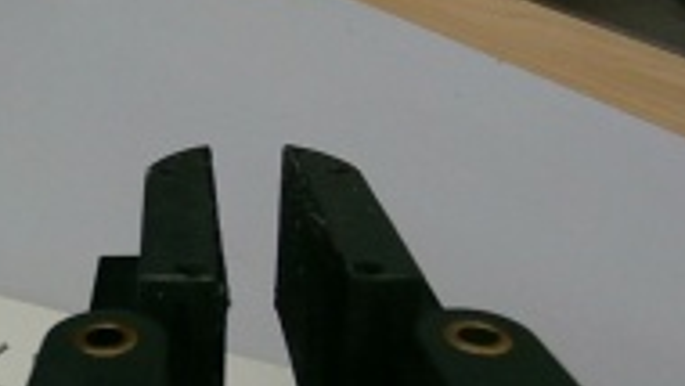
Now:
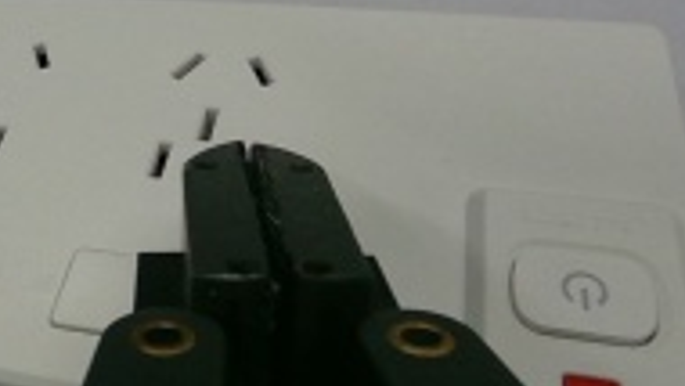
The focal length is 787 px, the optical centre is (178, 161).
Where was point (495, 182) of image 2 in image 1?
out of view
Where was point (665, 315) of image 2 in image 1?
out of view
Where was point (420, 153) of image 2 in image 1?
out of view
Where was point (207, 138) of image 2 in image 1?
out of view
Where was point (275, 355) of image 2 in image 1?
on the gripper
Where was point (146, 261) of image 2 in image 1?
on the gripper
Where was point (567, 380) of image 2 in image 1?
out of view
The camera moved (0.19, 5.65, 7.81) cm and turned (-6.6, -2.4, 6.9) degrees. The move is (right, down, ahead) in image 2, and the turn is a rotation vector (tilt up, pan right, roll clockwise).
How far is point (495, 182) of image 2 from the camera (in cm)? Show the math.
Match in image 1: out of view, so can't triangulate
Depth ≈ 12.1 cm
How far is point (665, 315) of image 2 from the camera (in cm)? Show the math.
Match in image 1: out of view, so can't triangulate
Depth ≈ 10.2 cm
